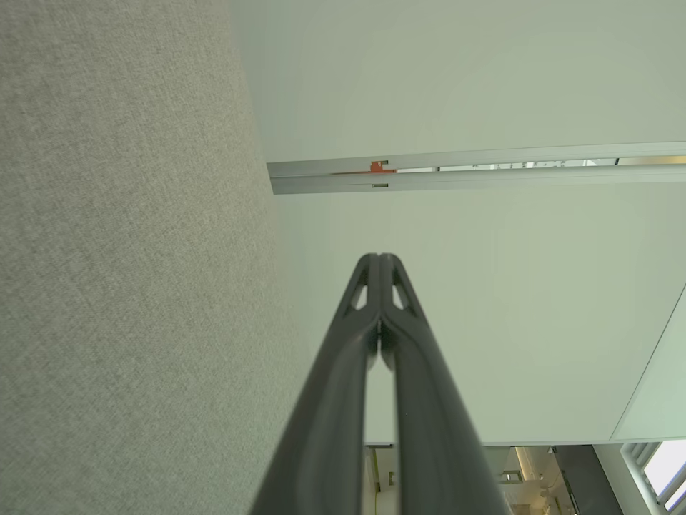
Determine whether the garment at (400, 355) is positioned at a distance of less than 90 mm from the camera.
I can't spot any garment.

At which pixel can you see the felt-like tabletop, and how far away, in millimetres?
(68, 272), 163 mm

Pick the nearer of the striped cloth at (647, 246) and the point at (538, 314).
I don't see any striped cloth in this image.

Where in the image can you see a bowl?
I don't see the bowl anywhere in the frame.

